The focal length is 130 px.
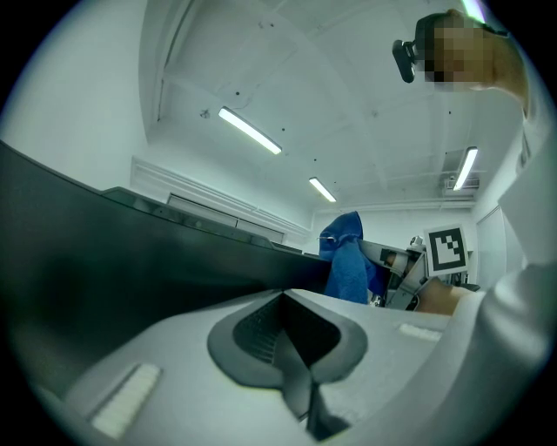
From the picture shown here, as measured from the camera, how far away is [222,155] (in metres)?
2.73

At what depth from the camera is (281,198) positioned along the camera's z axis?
12.571ft

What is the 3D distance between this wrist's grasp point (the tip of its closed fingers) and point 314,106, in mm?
2584

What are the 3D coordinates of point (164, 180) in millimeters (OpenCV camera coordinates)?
(-2232, -822, 2002)

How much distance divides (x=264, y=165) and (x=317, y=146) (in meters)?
1.41

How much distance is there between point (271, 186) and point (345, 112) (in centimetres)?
250.7

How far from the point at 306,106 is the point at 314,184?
154.6 cm

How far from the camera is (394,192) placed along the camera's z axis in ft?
9.43

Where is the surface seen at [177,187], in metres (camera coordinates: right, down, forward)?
(-2.063, -0.710, 2.195)

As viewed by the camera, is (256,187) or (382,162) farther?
(256,187)

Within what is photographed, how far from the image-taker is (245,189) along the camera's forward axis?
10.255 feet

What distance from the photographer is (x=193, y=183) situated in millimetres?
2236

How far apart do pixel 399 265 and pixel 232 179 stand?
3.24 meters

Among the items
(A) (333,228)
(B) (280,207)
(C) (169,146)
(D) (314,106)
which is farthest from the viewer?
(B) (280,207)

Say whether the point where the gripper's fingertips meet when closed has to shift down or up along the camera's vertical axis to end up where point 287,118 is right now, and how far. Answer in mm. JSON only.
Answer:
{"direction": "up", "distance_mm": 1946}

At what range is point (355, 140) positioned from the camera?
6.785 feet

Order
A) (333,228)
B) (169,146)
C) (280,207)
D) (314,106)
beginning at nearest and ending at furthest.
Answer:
1. (333,228)
2. (314,106)
3. (169,146)
4. (280,207)

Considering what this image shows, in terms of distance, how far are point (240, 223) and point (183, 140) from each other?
93.37 inches

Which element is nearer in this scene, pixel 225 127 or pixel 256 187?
pixel 225 127

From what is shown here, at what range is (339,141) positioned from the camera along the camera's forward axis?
7.264ft

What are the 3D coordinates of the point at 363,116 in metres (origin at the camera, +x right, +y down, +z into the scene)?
(1.349, -1.733, 1.563)

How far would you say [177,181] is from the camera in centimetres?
207.3

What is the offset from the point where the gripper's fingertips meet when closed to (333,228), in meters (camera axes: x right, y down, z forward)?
(0.094, -0.043, 0.129)

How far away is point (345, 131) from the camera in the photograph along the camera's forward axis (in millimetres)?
1953

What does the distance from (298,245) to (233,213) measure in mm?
2450

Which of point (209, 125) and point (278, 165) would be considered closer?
point (209, 125)

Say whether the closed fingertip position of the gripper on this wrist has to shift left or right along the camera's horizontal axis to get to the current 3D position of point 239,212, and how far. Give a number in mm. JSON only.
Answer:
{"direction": "left", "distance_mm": 958}
